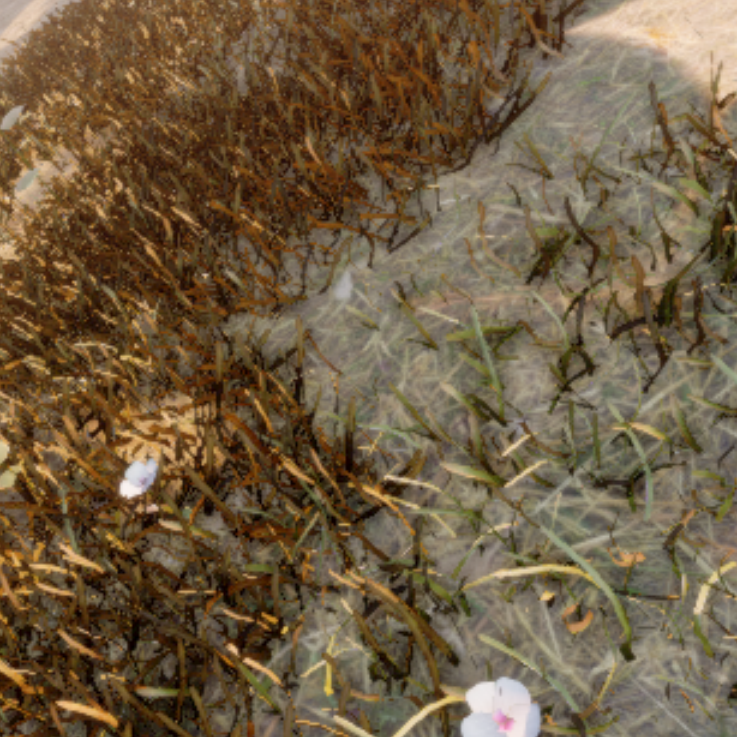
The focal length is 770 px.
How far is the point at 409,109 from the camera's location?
15.9 ft

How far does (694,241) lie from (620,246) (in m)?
0.29

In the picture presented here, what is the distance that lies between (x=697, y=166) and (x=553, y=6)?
7.72 feet

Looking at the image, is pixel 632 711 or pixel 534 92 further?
pixel 534 92

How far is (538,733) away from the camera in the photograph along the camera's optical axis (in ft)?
7.08

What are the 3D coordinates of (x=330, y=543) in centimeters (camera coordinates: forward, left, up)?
(310, 17, -72)

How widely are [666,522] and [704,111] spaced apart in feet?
6.95

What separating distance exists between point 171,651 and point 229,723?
0.37 metres

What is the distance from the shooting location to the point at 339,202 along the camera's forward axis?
14.1 feet

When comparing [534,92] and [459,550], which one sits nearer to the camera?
[459,550]

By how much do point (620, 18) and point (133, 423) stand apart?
359 centimetres

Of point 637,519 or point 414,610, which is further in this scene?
point 637,519

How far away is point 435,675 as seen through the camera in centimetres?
229

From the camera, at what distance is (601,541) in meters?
2.63

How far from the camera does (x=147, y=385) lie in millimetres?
4472

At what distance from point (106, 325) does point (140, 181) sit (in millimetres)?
1411

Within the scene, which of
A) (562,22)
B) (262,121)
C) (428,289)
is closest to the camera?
(428,289)

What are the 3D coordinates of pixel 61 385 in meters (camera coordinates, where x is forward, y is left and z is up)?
(4.41, 1.87, -0.11)

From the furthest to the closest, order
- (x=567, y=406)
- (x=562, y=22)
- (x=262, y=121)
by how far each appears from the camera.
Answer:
(x=262, y=121)
(x=562, y=22)
(x=567, y=406)

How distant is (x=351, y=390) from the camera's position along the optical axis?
3.63 m

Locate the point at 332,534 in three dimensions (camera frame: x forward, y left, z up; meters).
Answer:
(2.82, 0.15, -0.62)

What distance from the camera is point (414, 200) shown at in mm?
4433

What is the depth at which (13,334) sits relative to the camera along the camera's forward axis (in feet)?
17.6
